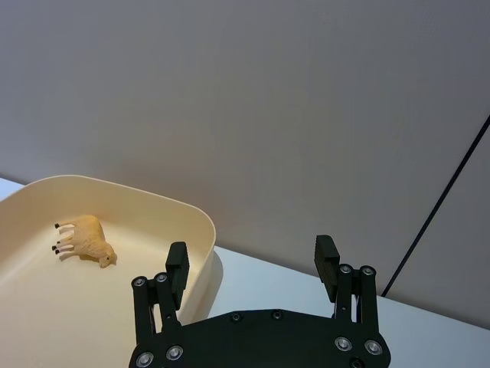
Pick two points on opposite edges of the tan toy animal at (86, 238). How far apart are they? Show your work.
Real span: about 5.3 cm
Opposite edges: (81, 255), (93, 216)
Span in pixels = sqrt((93 - 81)^2 + (255 - 216)^2) = 41 px
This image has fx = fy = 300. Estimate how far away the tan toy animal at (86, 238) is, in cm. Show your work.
Distance from the camera = focal length * real span / span in pixels = 300 * 5.3 / 41 = 38.8 cm
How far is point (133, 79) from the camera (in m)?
0.30
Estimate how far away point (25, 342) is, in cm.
29.3
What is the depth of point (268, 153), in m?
0.31
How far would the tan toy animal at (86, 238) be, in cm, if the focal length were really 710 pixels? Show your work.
Distance from the camera = focal length * real span / span in pixels = 710 * 5.3 / 41 = 91.8 cm
